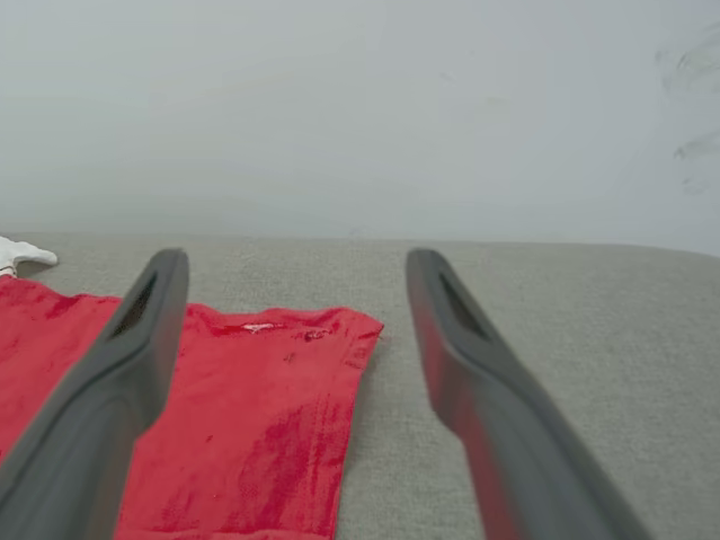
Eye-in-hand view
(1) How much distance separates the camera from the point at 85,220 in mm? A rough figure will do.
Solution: 661
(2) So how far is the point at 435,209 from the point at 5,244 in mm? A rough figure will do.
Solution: 446
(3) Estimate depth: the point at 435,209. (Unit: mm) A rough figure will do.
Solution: 644
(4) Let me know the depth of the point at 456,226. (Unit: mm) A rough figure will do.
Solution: 655
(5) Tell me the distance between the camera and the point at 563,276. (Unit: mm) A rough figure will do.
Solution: 427
